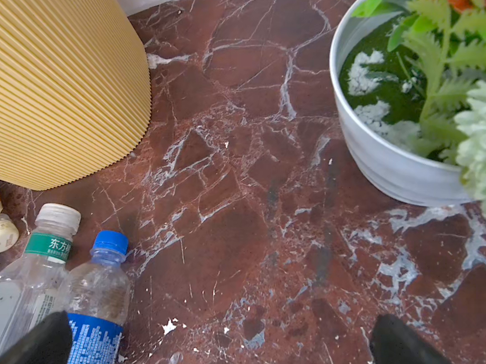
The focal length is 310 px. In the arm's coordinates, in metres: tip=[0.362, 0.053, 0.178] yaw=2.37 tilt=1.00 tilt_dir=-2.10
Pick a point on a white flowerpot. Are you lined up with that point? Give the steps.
White flowerpot: at (382, 160)
Spot straight below the gripper: (291, 328)
Gap right in the image ~ 0.071 m
Gap up in the image ~ 0.075 m
Image right, in the arm's axes = (cos(yaw), sin(yaw)) = (cos(2.37), sin(2.37)) = (-0.717, 0.697)
Image up, in the arm's axes = (-sin(yaw), cos(yaw)) = (-0.697, -0.717)
Move = gap right * image right + gap up * image up = 0.071 * (-0.717, 0.697) + 0.075 * (-0.697, -0.717) = (-0.103, -0.004) m
New position = tip + move = (0.362, 0.053) + (-0.103, -0.004) = (0.259, 0.049) m
Distance to move = sqrt((-0.103)**2 + (-0.004)**2) = 0.103 m
Lined up (within 0.02 m)? 0.103 >= 0.02, so no
